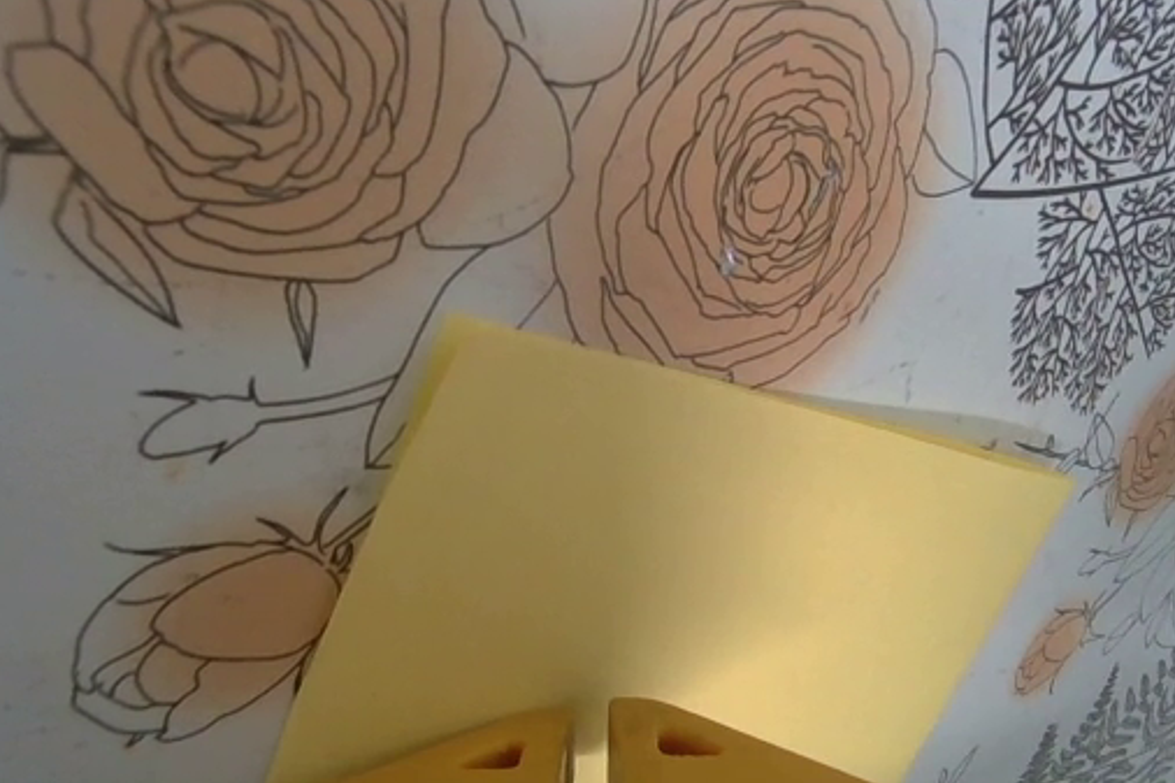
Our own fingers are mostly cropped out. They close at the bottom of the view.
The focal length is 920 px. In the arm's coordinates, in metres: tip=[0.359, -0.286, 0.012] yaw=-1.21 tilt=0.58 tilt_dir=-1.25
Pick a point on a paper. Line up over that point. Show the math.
Paper: pixel (604, 528)
Going straight down, the gripper lands at: (578, 734)
Offset right in the image ≈ 0.002 m
Offset up in the image ≈ 0.026 m
Image right, in the arm's axes = (cos(yaw), sin(yaw)) = (cos(-1.21), sin(-1.21)) = (0.353, -0.936)
Image up, in the arm's axes = (-sin(yaw), cos(yaw)) = (0.936, 0.353)
Move = offset right × image right + offset up × image up = 0.002 × (0.353, -0.936) + 0.026 × (0.936, 0.353) = (0.025, 0.007) m
Goal = tip + move = (0.359, -0.286) + (0.025, 0.007) = (0.384, -0.279) m
Length of the move = √(0.025² + 0.007²) = 0.026 m
Lined up to begin with (within 0.02 m)? 0.026 ≥ 0.02, so no
